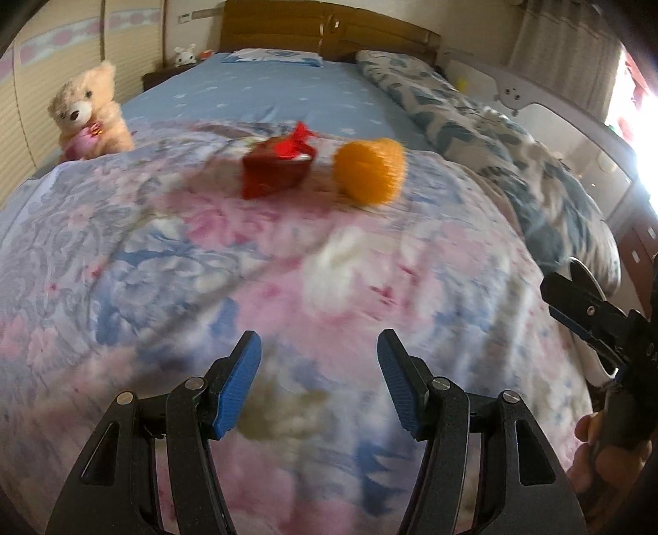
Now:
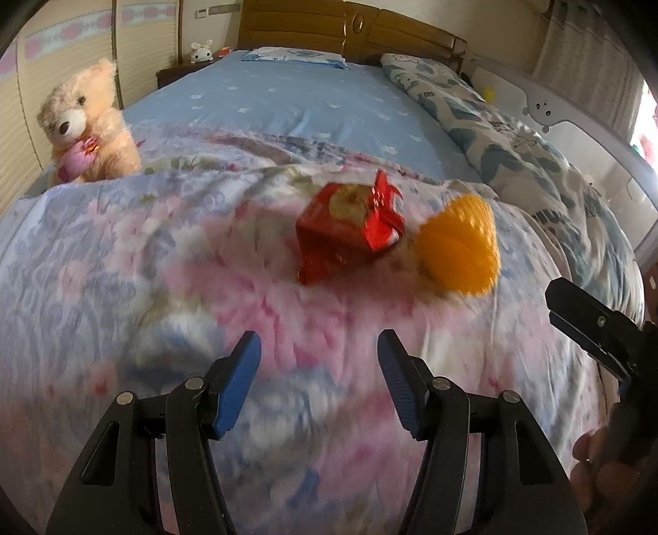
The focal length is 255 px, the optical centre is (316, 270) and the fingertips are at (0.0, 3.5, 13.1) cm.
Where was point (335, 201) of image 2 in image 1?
[270, 146]
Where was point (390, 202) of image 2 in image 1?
[305, 140]
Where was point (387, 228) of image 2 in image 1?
[298, 152]
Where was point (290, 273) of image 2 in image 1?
[238, 193]
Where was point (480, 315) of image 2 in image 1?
[394, 222]
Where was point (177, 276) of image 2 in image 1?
[161, 201]
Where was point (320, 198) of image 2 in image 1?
[261, 145]
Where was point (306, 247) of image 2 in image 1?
[248, 174]
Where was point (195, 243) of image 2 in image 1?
[175, 182]
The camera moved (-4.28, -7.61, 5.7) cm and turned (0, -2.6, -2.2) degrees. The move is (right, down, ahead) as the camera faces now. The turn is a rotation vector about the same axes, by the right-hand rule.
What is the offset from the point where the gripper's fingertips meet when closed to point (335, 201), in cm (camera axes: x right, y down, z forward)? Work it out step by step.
In image 1: (270, 146)
Lens distortion: too large to triangulate
Depth by eye ≈ 16.7 cm
Right of the camera = (x - centre x) × depth / focal length = (335 - 316) × 16.7 / 255 = 1.2 cm
Down from the camera = (y - centre y) × depth / focal length = (201 - 270) × 16.7 / 255 = -4.5 cm
From the fingertips = (right, down, depth) - fingertips = (1.2, -4.5, 16.7) - (0.0, 3.5, 13.1) = (1.2, -8.0, 3.6) cm
If I closed now, would that point be between the fingertips? no
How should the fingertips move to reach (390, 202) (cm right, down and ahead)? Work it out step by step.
In image 1: (305, 140)
Lens distortion: too large to triangulate
Depth by eye ≈ 15.4 cm
Right of the camera ≈ 4.7 cm
Down from the camera ≈ -4.3 cm
From the fingertips = (right, down, depth) - fingertips = (4.7, -4.3, 15.4) - (0.0, 3.5, 13.1) = (4.7, -7.8, 2.3) cm
If I closed now, would that point be between the fingertips? no
